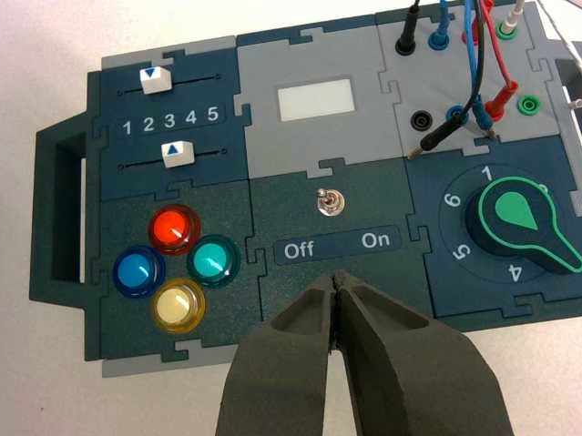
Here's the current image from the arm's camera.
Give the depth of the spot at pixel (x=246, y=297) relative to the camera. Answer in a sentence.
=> The spot at pixel (x=246, y=297) sits about 0.237 m away.
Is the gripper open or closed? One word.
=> Closed
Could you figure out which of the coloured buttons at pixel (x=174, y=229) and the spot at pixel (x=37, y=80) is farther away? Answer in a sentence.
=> The spot at pixel (x=37, y=80) lies farther out.
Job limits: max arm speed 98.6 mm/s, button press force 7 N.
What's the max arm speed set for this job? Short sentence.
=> The max arm speed is 98.6 mm/s.
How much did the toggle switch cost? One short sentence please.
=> I can't tell the toggle switch's price from a photo.
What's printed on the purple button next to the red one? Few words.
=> No purple button there; they're red, blue, green and yellow.
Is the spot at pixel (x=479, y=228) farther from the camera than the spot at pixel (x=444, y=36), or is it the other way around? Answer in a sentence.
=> I think the spot at pixel (x=444, y=36).
